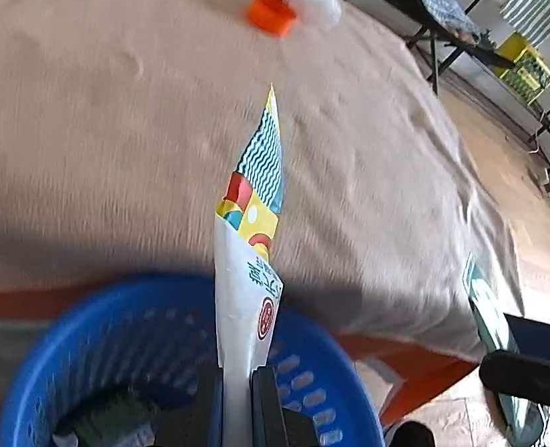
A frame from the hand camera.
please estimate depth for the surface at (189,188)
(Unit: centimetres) 22 cm
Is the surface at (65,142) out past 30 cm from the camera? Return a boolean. false
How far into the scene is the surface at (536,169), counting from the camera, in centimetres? 232 cm
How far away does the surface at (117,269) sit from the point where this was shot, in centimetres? 20 cm
